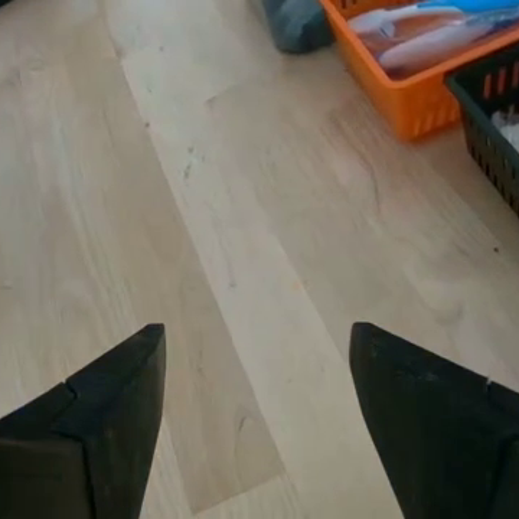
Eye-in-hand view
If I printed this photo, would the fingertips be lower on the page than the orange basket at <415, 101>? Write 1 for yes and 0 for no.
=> 1
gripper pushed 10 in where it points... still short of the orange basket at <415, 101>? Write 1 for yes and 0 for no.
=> 0
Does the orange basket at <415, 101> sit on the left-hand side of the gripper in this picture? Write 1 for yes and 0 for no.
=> 0
